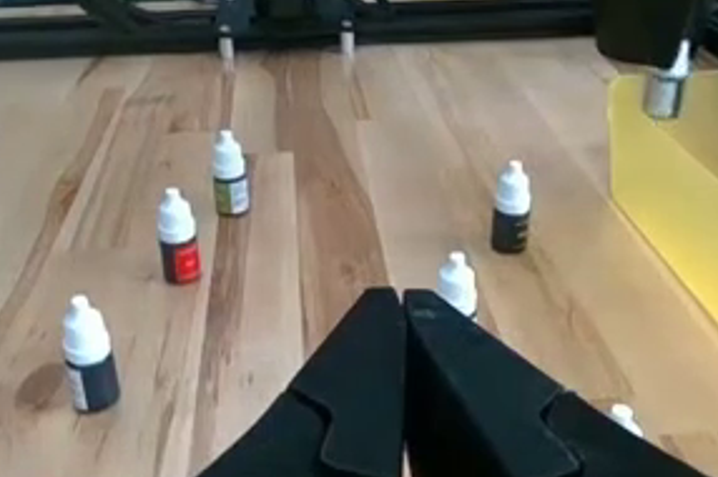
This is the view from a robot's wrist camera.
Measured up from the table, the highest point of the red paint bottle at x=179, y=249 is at 4.1 centimeters.
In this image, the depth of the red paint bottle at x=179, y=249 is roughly 40.1 centimeters.
